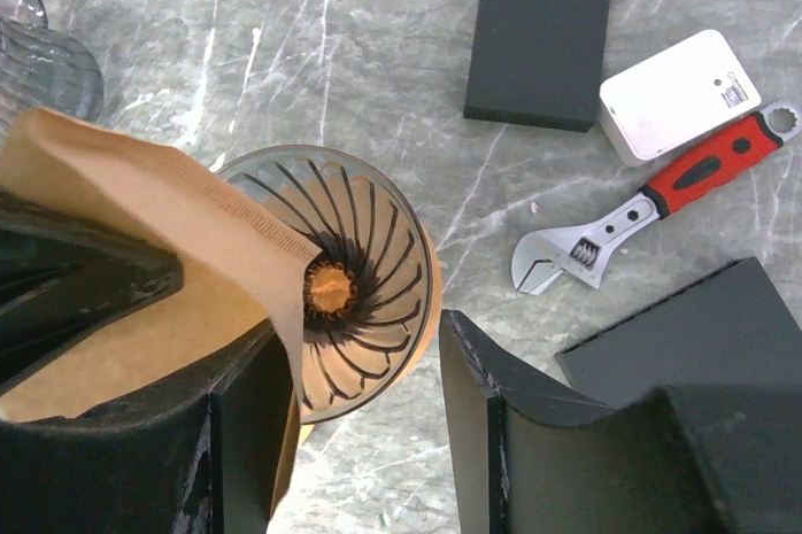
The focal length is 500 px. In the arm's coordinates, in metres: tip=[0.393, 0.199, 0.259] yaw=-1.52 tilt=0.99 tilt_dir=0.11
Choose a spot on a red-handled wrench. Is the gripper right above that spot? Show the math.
Red-handled wrench: at (573, 249)
Spot straight below the gripper: (388, 317)
Gap right in the image ≈ 0.123 m
Gap up in the image ≈ 0.049 m
Image right, in the arm's axes = (cos(yaw), sin(yaw)) = (cos(-1.52), sin(-1.52)) = (0.051, -0.999)
Image up, in the arm's axes = (-sin(yaw), cos(yaw)) = (0.999, 0.051)
Move = gap right · image right + gap up · image up = 0.123 · (0.051, -0.999) + 0.049 · (0.999, 0.051) = (0.055, -0.120) m
Target = tip + move = (0.393, 0.199) + (0.055, -0.120) = (0.448, 0.079) m
Distance to move = √(0.055² + (-0.120)²) = 0.132 m
Lined up (within 0.02 m)? 0.132 ≥ 0.02, so no
